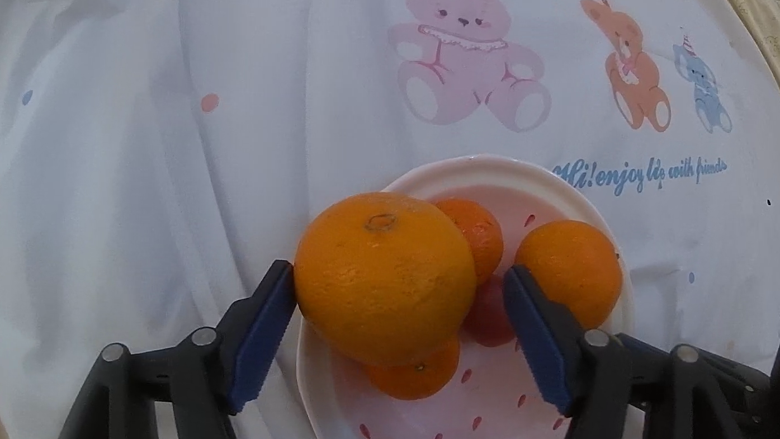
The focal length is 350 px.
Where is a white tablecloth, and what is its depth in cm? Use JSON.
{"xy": [229, 71], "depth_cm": 15.6}
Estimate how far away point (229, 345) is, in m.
0.072
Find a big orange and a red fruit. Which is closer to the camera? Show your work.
Big orange: pixel (383, 278), depth ≈ 9.5 cm
Red fruit: pixel (486, 315), depth ≈ 15.2 cm
Comparison: 9.5 < 15.2
Closer: big orange
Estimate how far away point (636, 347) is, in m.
0.069
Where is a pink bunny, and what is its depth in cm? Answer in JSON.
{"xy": [464, 66], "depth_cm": 20.5}
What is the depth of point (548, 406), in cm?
16.3
